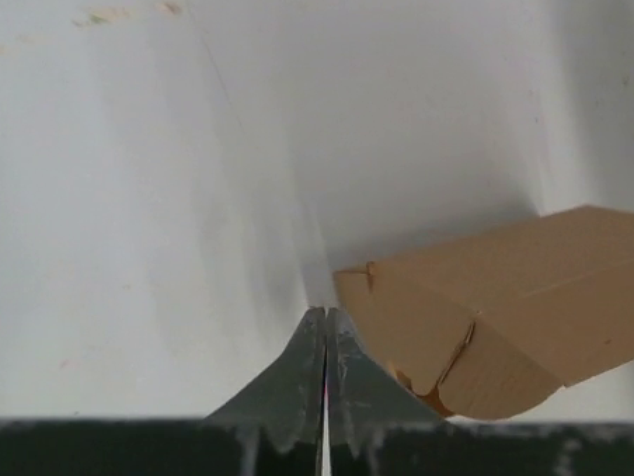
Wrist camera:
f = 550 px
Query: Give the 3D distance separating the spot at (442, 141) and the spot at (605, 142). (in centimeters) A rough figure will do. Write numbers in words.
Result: Sixteen centimetres.
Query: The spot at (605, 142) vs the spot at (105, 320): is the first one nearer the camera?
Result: Nope.
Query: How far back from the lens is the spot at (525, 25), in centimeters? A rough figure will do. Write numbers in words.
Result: Forty-one centimetres.
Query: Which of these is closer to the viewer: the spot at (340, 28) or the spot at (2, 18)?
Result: The spot at (2, 18).
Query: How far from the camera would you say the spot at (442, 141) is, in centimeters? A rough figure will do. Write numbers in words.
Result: Thirty-eight centimetres.
